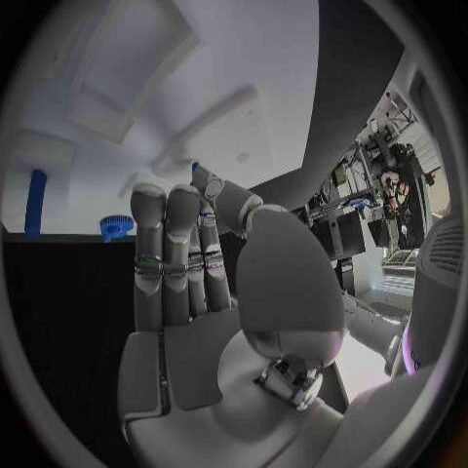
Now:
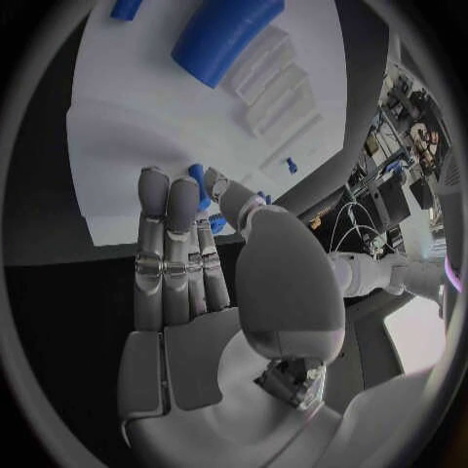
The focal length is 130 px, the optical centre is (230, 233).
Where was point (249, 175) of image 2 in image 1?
[136, 177]
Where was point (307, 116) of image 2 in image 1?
[223, 87]
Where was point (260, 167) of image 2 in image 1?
[151, 166]
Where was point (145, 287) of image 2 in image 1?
on the gripper
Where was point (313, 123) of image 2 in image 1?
[241, 105]
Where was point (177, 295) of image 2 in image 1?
moved
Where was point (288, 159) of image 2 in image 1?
[195, 160]
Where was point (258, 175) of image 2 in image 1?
[153, 177]
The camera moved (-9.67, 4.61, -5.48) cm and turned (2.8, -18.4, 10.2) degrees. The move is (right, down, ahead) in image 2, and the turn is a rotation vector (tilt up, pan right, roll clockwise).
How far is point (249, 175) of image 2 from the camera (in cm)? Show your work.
Same point in image 1: (136, 177)
Lens distortion: too large to triangulate
Estimated depth ≈ 20.0 cm
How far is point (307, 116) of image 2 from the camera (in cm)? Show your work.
Same point in image 1: (223, 87)
Lens distortion: too large to triangulate
Estimated depth ≈ 12.6 cm
